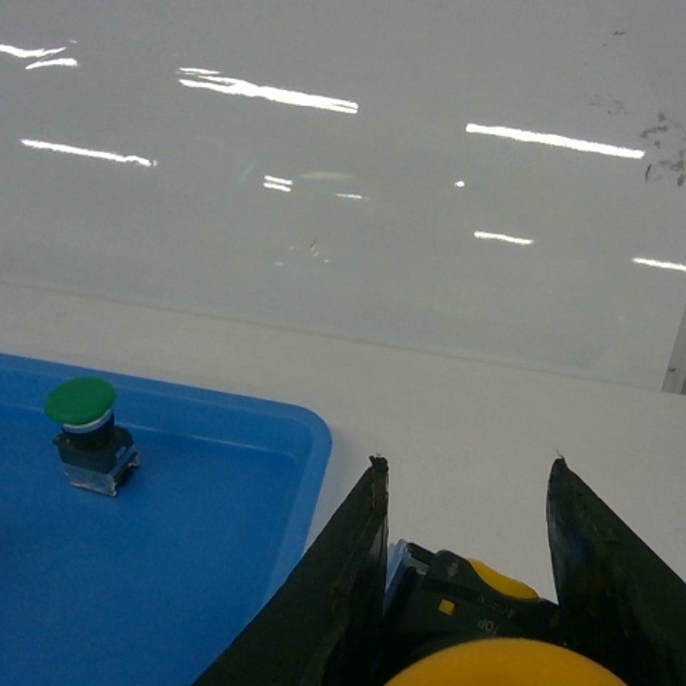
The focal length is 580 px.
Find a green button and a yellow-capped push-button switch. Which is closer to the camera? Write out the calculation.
Green button: pixel (80, 400), depth ≈ 33.9 cm
Yellow-capped push-button switch: pixel (509, 586), depth ≈ 9.6 cm
Comparison: 9.6 < 33.9
Closer: yellow-capped push-button switch
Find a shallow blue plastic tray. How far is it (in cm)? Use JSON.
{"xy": [77, 586], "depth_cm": 33.0}
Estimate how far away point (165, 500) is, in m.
0.380
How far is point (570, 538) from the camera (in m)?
0.085
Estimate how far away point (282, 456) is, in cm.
42.2
